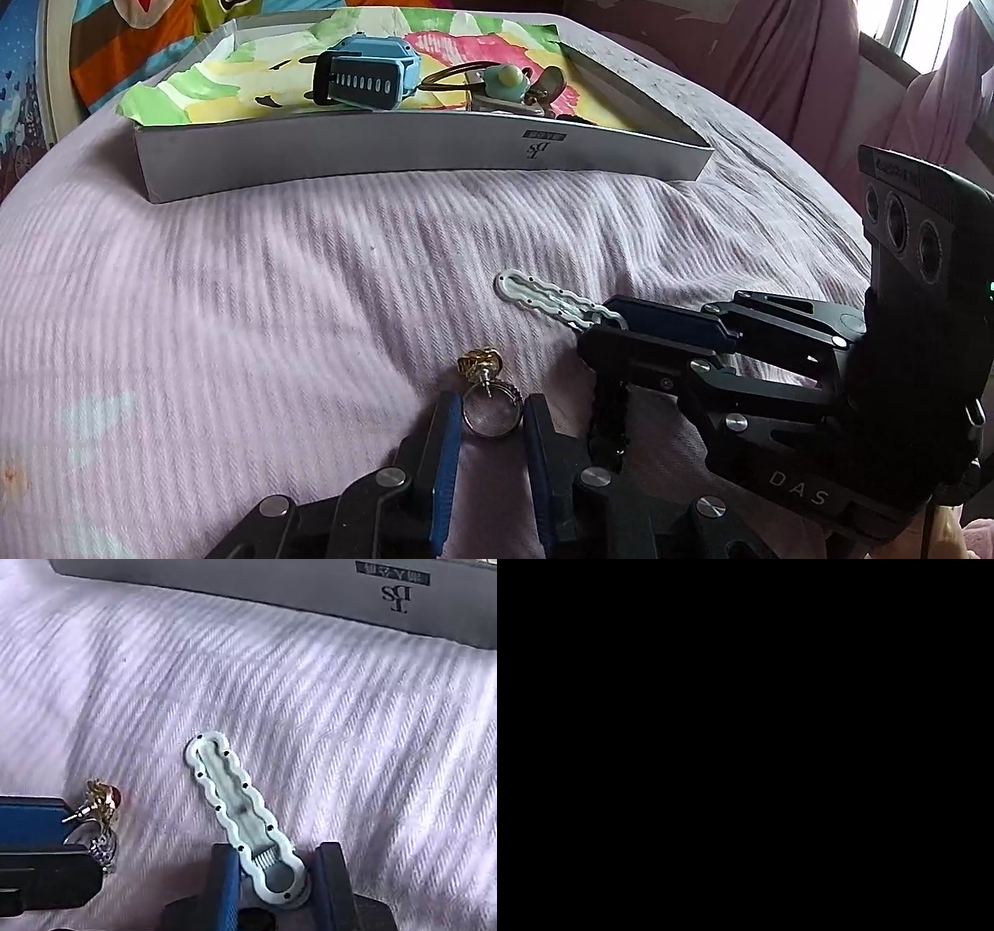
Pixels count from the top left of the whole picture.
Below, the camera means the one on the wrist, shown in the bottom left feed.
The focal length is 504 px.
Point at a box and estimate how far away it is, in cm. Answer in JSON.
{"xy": [428, 598], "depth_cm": 14.2}
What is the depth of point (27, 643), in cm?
18.0
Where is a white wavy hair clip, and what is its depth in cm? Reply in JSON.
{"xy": [240, 802], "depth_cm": 12.6}
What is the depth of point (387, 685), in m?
0.133
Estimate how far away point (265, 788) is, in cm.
12.6
